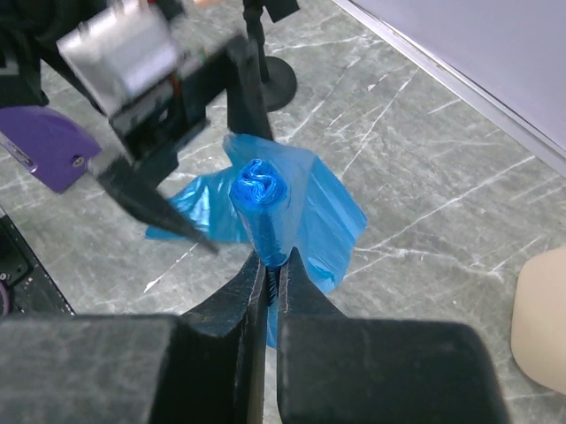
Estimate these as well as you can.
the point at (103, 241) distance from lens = 569 millimeters.
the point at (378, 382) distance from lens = 30 millimeters.
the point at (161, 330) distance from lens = 33 millimeters.
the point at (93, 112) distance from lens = 639 millimeters.
